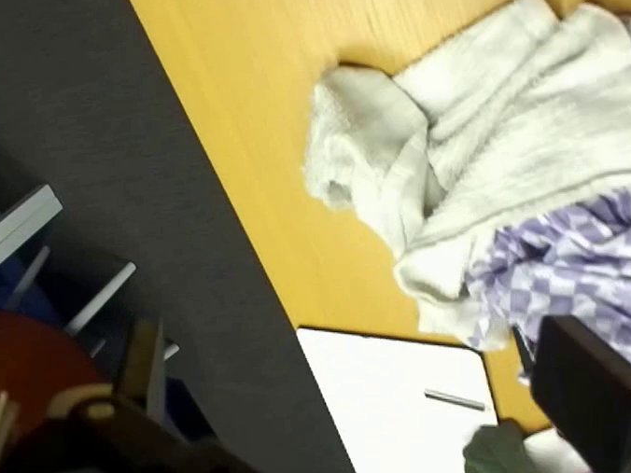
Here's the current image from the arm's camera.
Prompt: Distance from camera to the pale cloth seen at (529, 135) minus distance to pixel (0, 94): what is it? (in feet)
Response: -5.0 feet

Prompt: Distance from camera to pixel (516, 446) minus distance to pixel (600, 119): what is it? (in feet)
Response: 0.8 feet

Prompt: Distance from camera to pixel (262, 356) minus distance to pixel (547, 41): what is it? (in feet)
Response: 5.6 feet

